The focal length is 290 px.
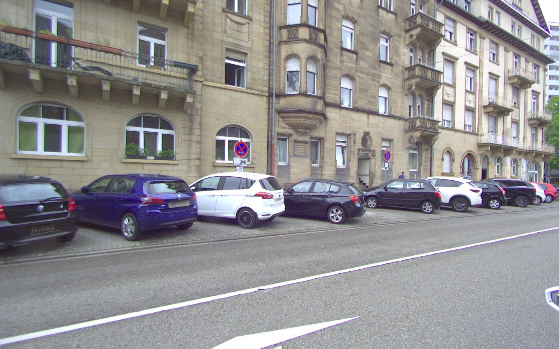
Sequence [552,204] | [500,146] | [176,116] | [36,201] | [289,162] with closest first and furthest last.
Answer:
1. [36,201]
2. [176,116]
3. [289,162]
4. [552,204]
5. [500,146]

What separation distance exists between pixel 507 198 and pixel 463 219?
9.83 meters

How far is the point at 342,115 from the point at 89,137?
1350cm

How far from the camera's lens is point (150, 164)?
39.8 feet

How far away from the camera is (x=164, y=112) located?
12367 millimetres

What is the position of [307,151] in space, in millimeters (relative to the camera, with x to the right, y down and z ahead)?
(1524, -1428, 16928)

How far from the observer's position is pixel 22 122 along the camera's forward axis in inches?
413

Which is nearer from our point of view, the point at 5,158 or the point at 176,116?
the point at 5,158

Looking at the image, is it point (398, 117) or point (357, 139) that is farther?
point (398, 117)

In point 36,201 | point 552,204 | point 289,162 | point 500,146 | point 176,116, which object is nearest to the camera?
point 36,201

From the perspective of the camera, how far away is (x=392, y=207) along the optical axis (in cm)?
1400

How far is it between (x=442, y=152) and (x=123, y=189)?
24.7 meters

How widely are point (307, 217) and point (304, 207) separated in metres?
0.38

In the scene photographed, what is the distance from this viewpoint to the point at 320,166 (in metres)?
17.4

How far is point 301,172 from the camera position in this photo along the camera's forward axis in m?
16.7

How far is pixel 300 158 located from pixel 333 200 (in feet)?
23.2

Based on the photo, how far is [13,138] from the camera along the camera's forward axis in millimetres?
9959

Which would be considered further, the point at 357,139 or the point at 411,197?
the point at 357,139

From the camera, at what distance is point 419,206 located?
1343 centimetres

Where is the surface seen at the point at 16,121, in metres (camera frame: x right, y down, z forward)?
(-9.39, -1.89, 10.15)

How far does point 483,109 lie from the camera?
90.3ft

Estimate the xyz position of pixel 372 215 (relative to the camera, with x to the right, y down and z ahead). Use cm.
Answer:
(361, 147, 1144)

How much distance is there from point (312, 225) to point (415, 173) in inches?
652
